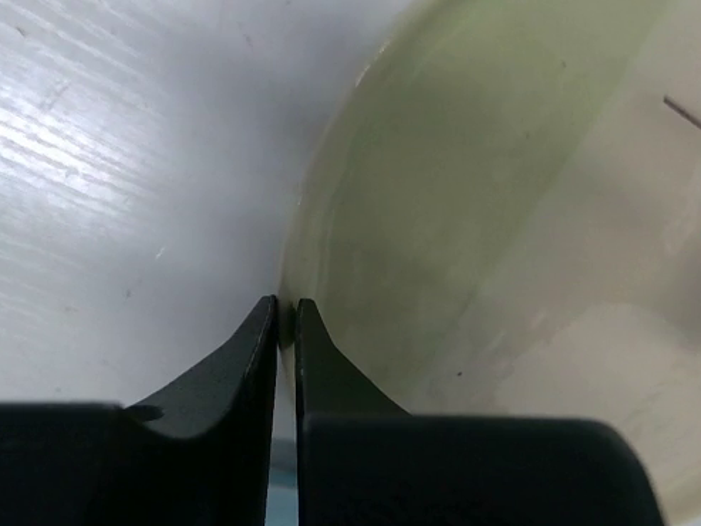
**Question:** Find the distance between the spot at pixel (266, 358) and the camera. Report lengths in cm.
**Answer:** 10 centimeters.

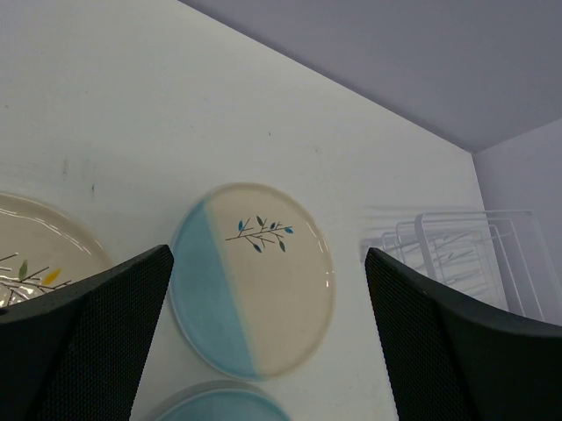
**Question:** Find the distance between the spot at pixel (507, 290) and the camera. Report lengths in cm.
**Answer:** 74 centimeters.

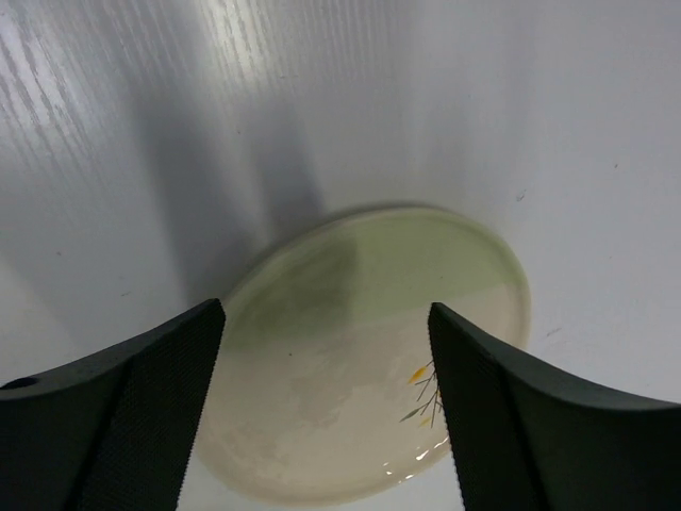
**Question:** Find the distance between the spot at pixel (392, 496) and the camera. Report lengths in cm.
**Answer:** 32 centimeters.

